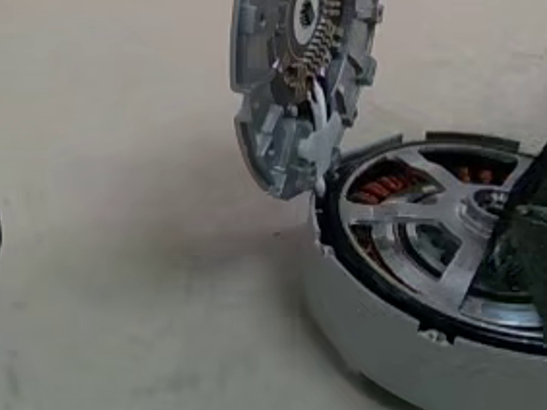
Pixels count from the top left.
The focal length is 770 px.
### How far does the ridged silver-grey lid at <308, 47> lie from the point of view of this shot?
6.5 inches

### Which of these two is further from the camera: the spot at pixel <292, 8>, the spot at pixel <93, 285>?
The spot at pixel <93, 285>

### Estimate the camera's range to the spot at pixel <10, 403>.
6.2 inches

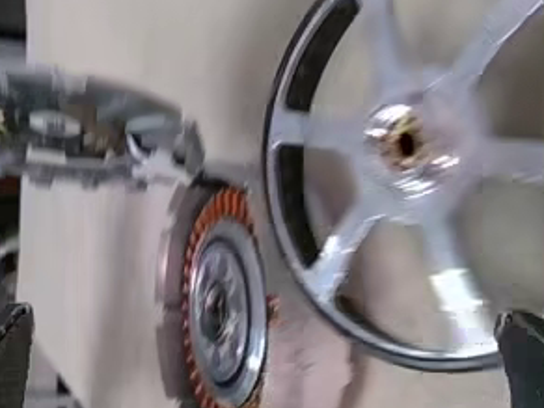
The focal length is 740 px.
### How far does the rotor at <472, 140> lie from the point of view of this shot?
5.2 inches

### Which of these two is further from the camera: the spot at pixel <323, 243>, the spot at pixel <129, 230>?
The spot at pixel <129, 230>

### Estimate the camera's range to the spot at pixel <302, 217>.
7.4 inches

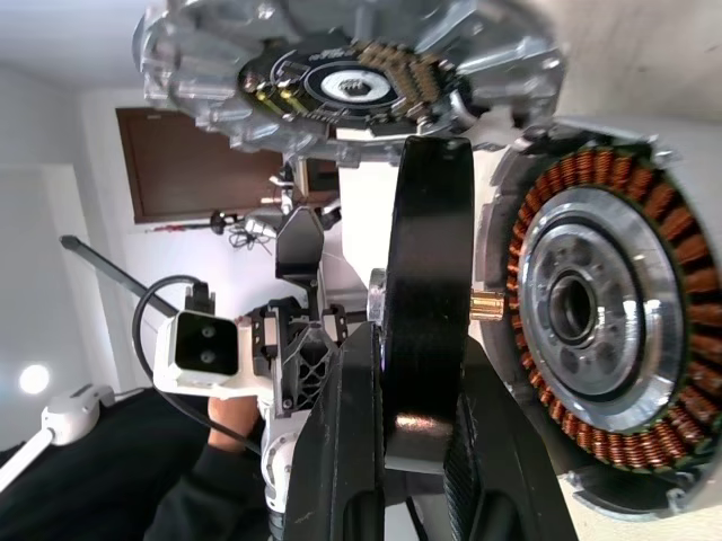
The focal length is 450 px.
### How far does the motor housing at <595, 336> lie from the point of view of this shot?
4.5 inches

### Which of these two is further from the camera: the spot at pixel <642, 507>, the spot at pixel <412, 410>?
The spot at pixel <642, 507>

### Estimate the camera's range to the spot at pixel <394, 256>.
2.8 inches

